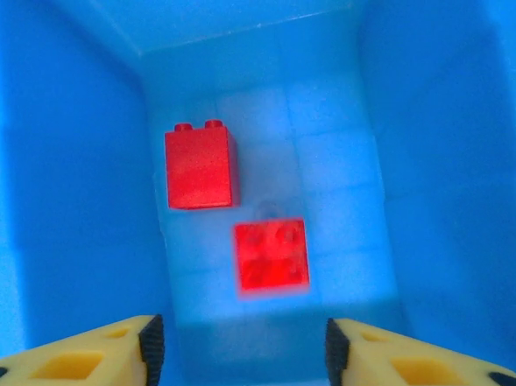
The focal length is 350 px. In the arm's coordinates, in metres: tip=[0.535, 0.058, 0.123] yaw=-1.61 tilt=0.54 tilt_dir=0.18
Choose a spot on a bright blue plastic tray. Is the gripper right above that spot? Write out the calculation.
Bright blue plastic tray: pixel (371, 113)
Going straight down, the gripper lands at: (262, 293)
Offset right in the picture ≈ 0.056 m
Offset up in the picture ≈ 0.090 m
Picture right, in the arm's axes = (cos(yaw), sin(yaw)) = (cos(-1.61), sin(-1.61)) = (-0.039, -0.999)
Picture up, in the arm's axes = (-sin(yaw), cos(yaw)) = (0.999, -0.039)
Move = offset right · picture right + offset up · picture up = 0.056 · (-0.039, -0.999) + 0.090 · (0.999, -0.039) = (0.088, -0.059) m
Target = tip + move = (0.535, 0.058) + (0.088, -0.059) = (0.623, -0.001) m
Length of the move = √(0.088² + (-0.059)²) = 0.106 m
Lined up (within 0.02 m)? 0.106 ≥ 0.02, so no
